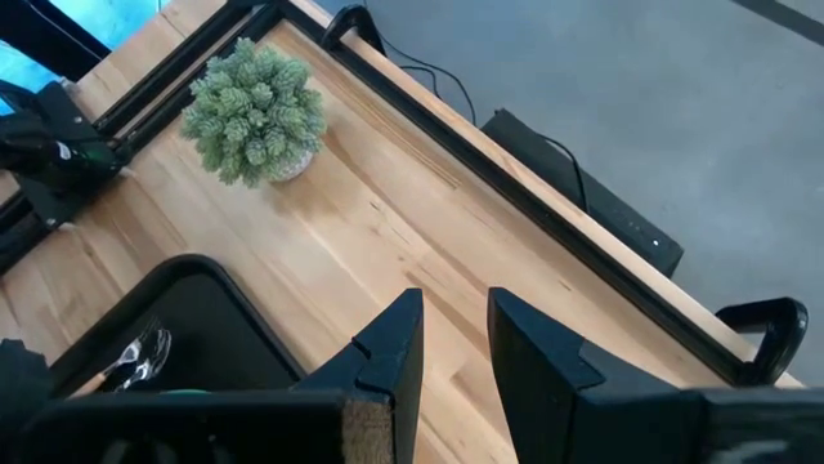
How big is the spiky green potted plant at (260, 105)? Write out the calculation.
Actual span ≈ 14.7 cm
Opposite edges: (228, 183), (281, 55)
Span in pixels = √((281 − 228)² + (183 − 55)²) = 139 px
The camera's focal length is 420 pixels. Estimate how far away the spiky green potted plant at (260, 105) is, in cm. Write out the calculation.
Distance from the camera = focal length × actual span ÷ span in pixels = 420 × 14.7 ÷ 139 = 44.4 cm
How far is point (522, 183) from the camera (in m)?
0.463
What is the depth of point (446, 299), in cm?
45.4
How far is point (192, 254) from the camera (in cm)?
49.8
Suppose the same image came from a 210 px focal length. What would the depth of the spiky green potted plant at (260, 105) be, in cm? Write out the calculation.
Distance from the camera = focal length × actual span ÷ span in pixels = 210 × 14.7 ÷ 139 = 22.2 cm
